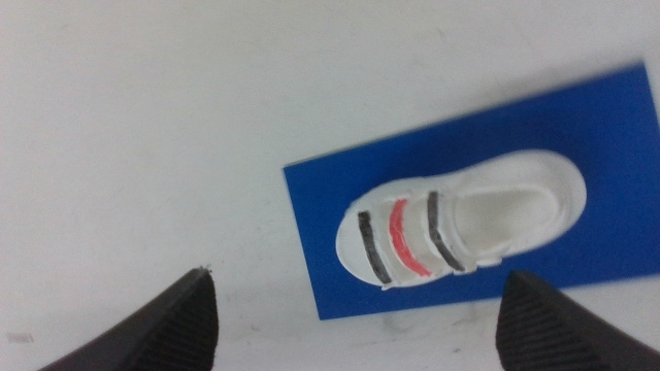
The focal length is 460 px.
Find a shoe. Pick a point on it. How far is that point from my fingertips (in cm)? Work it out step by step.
Where the fingertips would meet: pixel (351, 313), depth ≈ 11.9 cm
Shoe: pixel (431, 227), depth ≈ 22.1 cm
Forward = object depth - fingertip depth = 22.1 - 11.9 = 10.2 cm
Right of the fingertips ≈ 4.4 cm
Down from the fingertips ≈ -1.3 cm
Total distance = √(forward² + right² + down²) = √(10.2² + 4.4² + (-1.3)²) = 11.2 cm
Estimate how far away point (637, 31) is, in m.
0.22
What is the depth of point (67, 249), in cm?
34.9
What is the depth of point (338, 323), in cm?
28.0
